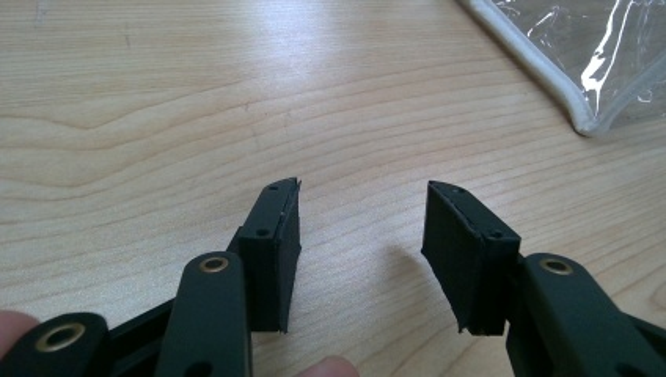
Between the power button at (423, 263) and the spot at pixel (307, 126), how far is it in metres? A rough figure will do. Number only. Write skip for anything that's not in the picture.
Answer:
skip
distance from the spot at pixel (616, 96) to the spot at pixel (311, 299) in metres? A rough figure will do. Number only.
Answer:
0.16
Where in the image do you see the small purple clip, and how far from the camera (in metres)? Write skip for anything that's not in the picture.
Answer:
skip
